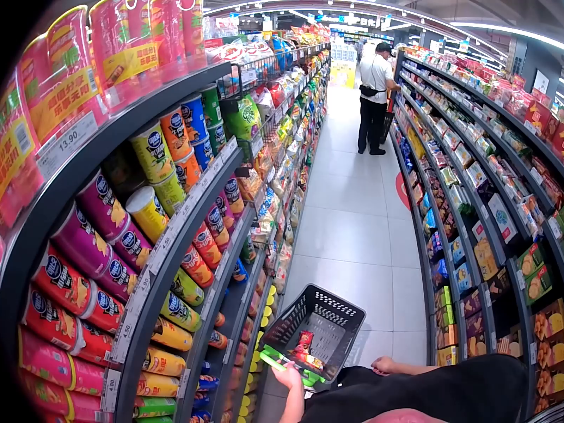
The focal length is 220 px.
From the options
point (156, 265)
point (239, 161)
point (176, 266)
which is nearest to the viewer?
point (156, 265)

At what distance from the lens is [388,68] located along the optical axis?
1.922 m

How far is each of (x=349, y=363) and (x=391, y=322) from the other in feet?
1.585

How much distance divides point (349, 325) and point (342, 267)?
0.582m

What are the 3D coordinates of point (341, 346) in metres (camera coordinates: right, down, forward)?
(0.365, 0.887, 1.182)

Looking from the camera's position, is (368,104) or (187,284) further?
(368,104)

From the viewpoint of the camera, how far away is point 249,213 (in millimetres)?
824

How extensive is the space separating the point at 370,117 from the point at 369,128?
0.166 m

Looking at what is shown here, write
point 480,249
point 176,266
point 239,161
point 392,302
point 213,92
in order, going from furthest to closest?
point 392,302 → point 480,249 → point 239,161 → point 213,92 → point 176,266

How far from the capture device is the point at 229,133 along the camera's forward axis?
0.737 meters

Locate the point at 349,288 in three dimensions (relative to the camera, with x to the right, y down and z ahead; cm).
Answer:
(53.5, 62.2, 161.2)

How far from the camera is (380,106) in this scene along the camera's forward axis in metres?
2.316

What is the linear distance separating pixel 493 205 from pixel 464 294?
0.615 m

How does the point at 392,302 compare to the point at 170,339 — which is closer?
the point at 170,339

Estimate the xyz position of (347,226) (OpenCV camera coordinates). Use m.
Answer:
(0.604, 0.141, 1.934)

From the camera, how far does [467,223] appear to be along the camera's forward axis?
3.824 ft

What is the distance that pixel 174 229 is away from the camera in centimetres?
41.9

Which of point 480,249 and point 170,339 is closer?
point 170,339

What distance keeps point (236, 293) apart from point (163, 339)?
20.29 inches

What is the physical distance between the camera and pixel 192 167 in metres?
0.468

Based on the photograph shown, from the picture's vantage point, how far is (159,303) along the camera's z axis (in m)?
0.347

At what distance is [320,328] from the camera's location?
131.7 cm

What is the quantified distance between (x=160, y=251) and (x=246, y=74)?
516 mm
